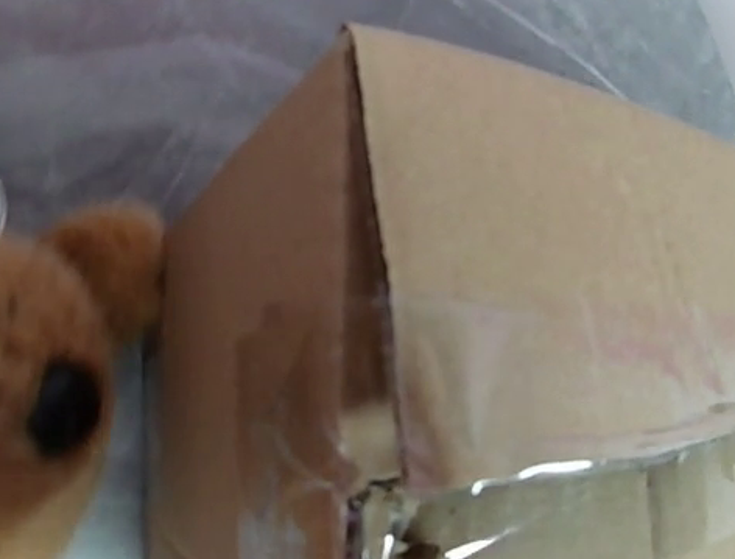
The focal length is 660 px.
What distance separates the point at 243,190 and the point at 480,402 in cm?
7.3

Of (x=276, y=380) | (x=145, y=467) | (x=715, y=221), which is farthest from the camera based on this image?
(x=145, y=467)

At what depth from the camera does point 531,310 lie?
98mm

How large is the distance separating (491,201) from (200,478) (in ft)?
0.312

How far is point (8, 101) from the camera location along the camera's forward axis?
0.691 feet

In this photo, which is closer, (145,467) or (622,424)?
(622,424)

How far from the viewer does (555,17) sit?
372mm

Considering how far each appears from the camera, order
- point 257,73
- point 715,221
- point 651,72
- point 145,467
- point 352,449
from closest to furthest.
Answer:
point 352,449, point 715,221, point 145,467, point 257,73, point 651,72

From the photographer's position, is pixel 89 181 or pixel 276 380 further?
pixel 89 181

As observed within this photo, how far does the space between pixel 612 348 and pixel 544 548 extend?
0.038 metres

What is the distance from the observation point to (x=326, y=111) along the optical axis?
0.103 metres

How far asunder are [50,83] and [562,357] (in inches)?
8.34

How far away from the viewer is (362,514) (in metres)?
0.083

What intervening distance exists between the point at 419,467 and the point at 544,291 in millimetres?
35

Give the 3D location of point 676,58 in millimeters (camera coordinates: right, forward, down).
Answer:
(243, 448, -176)

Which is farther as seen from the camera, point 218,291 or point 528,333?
point 218,291

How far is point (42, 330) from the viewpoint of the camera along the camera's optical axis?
0.119 metres

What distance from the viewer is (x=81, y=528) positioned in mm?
206

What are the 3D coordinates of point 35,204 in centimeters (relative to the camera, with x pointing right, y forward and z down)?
(-11.9, 21.3, -2.8)

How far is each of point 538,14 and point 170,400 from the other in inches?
12.28

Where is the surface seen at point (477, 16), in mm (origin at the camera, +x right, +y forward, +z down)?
(61, 336, -145)

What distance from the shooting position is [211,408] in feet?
0.468

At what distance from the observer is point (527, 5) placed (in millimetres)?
359
